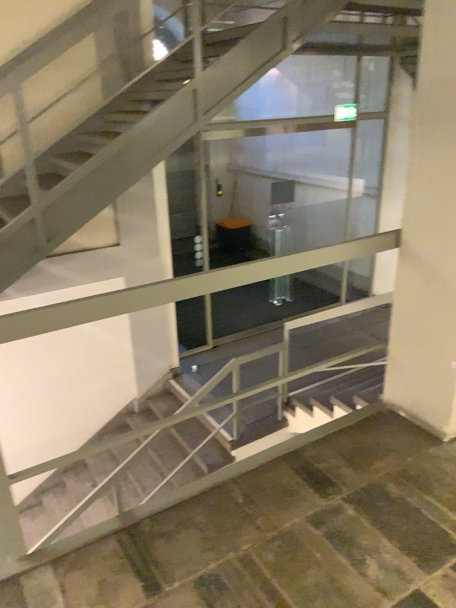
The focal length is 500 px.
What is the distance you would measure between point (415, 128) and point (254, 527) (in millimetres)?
1694

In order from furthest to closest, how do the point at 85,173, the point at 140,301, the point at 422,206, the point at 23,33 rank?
the point at 23,33 → the point at 85,173 → the point at 422,206 → the point at 140,301

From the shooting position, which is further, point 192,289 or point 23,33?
point 23,33

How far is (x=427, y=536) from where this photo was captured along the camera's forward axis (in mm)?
1795

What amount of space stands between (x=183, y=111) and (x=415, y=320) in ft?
8.04

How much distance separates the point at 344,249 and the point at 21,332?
4.20 feet

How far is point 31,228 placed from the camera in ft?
11.5

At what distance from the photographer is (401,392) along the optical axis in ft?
7.96

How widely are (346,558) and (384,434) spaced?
722 mm

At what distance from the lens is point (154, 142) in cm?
375

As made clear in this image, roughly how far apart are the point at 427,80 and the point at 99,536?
214 centimetres

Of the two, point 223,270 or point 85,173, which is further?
point 85,173

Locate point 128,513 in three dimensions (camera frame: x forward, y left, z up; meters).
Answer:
(1.91, 0.37, -0.82)

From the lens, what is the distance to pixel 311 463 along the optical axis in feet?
7.09

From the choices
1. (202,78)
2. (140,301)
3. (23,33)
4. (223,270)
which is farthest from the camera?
(23,33)

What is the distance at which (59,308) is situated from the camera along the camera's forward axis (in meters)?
1.60

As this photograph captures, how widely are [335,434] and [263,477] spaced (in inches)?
16.9

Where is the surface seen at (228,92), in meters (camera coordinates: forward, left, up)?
(3.92, -0.01, 1.59)

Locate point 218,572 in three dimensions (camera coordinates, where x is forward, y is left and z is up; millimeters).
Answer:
(1685, 28, -918)

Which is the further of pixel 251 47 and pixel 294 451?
pixel 251 47

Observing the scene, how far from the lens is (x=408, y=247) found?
2250 mm

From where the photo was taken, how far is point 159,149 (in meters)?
3.79

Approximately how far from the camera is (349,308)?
4137 millimetres
